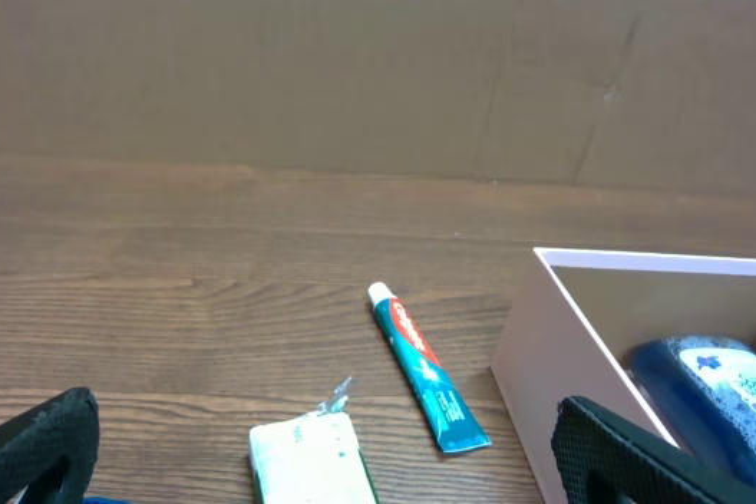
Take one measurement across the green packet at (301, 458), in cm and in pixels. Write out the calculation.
Actual size ≈ 5.8 cm
Opposite edges: (250, 458), (363, 458)
Apparent size = 363 - 250 = 113 px
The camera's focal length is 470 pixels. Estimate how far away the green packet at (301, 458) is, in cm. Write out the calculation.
Distance = focal length · actual size / apparent size = 470 · 5.8 / 113 = 24.1 cm
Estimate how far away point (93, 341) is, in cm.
32.8
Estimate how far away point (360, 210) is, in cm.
52.8
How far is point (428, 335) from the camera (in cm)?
36.2
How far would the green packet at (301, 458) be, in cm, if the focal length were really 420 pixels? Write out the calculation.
Distance = focal length · actual size / apparent size = 420 · 5.8 / 113 = 21.6 cm
